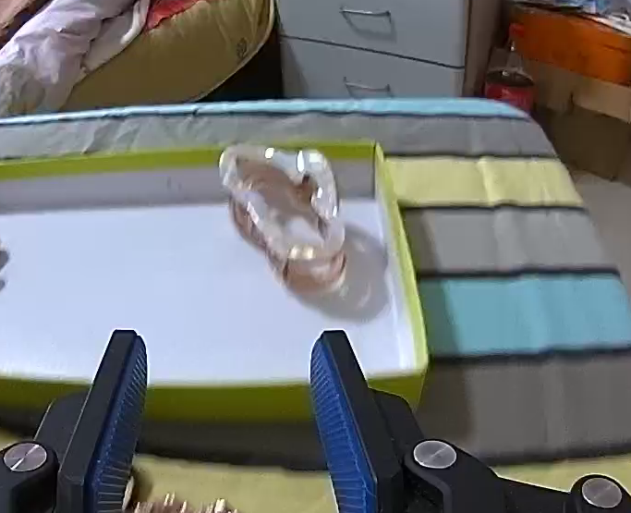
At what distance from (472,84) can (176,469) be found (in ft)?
3.233

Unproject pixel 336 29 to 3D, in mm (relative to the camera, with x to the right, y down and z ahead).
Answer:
(49, -424, 1013)

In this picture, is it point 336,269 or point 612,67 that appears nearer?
point 336,269

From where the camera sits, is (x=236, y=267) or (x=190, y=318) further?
(x=236, y=267)

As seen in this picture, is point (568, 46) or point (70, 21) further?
point (568, 46)

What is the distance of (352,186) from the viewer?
314 mm

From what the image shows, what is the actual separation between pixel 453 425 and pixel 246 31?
3.118ft

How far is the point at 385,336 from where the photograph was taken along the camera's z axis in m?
0.251

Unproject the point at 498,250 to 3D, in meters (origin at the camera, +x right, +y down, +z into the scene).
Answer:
(0.097, -0.002, 0.291)

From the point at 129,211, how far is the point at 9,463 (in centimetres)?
25.8

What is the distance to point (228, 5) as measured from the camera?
96.4cm

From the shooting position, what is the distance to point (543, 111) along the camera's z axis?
1112 mm

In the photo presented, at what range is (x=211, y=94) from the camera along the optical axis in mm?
1093

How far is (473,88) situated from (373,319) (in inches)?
35.89

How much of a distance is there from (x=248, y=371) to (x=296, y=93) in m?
0.993

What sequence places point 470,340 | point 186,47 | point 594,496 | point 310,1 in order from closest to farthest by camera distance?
point 594,496 → point 470,340 → point 186,47 → point 310,1

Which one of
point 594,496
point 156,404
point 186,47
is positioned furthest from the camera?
point 186,47

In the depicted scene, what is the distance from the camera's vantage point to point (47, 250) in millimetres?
289

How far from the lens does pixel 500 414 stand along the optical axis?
0.722 ft

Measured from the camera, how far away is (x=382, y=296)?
26.9 cm

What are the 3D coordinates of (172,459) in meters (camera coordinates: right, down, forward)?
(-0.053, 0.080, 0.208)

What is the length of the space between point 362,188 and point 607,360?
6.34 inches

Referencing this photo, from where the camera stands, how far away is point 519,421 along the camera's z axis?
217mm
